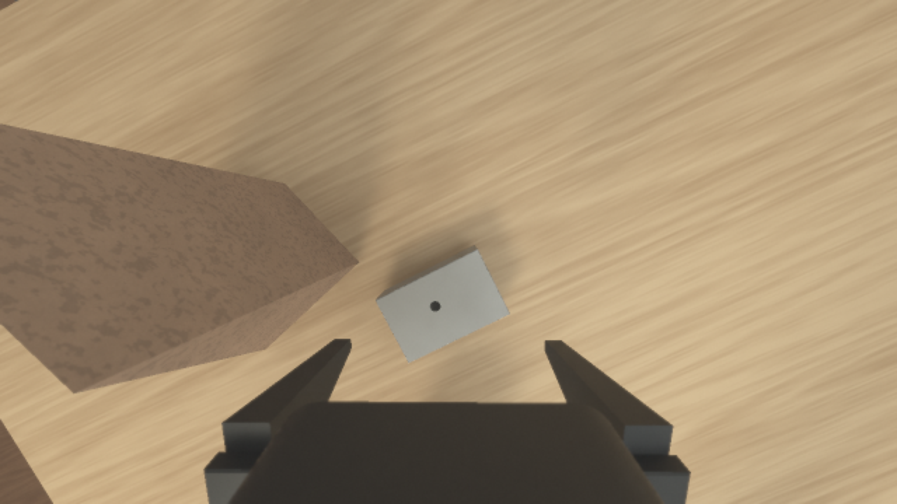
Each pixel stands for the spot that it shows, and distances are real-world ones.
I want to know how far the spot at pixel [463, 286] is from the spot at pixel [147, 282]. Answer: 0.14 m.
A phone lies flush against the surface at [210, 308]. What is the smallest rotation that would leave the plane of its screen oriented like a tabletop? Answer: 90 deg.
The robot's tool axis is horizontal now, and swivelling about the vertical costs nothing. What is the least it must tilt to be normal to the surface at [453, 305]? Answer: 90 deg.
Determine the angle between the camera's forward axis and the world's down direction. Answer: 6 deg.
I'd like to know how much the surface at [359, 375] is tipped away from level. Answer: 0 deg.
